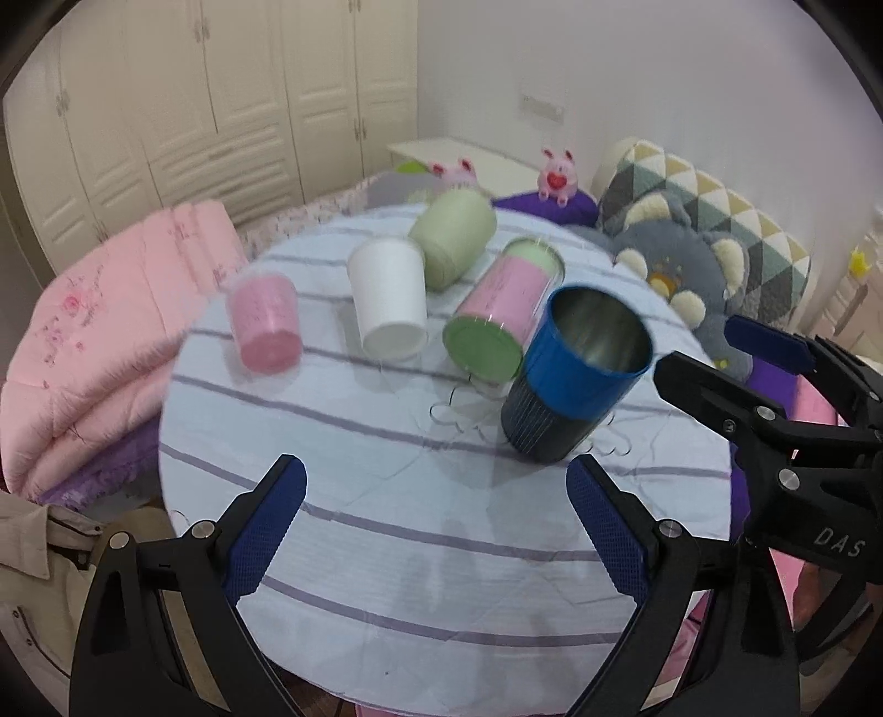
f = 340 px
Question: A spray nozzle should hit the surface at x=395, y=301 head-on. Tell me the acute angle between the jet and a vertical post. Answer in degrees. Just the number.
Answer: 17

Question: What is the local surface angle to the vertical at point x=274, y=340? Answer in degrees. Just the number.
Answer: 6

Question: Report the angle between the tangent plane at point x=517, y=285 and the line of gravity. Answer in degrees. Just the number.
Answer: 84

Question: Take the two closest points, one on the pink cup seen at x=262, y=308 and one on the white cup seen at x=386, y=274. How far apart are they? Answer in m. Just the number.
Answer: 0.05

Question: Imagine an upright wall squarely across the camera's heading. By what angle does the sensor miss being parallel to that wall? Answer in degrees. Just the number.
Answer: 49

